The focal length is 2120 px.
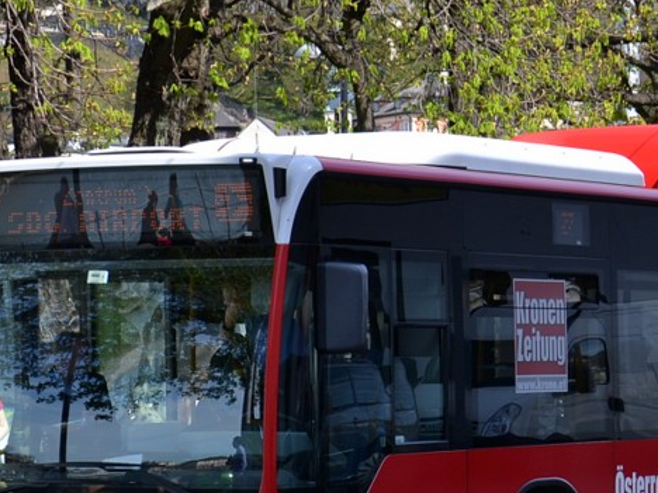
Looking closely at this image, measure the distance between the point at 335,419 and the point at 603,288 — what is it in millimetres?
2778

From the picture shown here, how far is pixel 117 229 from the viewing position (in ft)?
36.2

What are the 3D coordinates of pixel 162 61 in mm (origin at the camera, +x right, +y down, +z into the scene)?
(-1322, -1480, 17142)

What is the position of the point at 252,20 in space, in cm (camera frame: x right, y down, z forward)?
(-66, -195, 1848)

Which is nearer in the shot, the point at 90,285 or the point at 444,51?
the point at 90,285

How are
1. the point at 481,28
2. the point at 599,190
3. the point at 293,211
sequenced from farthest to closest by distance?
the point at 481,28, the point at 599,190, the point at 293,211

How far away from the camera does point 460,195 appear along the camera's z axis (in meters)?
11.8

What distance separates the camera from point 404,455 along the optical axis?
11140 mm

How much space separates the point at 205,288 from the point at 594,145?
17.0ft

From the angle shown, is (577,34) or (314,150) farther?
(577,34)

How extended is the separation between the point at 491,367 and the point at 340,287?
1581mm

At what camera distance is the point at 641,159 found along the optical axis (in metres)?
14.7

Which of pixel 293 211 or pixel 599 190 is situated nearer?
pixel 293 211

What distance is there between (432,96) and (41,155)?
4.66 meters

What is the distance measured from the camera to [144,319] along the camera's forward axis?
427 inches

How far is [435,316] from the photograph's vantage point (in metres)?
11.5

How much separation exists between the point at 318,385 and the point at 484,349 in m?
1.54

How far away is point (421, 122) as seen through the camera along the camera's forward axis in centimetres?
2278

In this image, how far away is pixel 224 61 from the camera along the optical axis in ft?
62.8

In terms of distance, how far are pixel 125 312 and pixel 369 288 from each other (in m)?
1.25

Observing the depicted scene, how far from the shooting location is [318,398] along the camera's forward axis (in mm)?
10601

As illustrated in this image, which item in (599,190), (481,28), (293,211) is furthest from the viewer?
(481,28)

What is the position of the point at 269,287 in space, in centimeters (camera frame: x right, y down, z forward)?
(-30, 20, 1061)
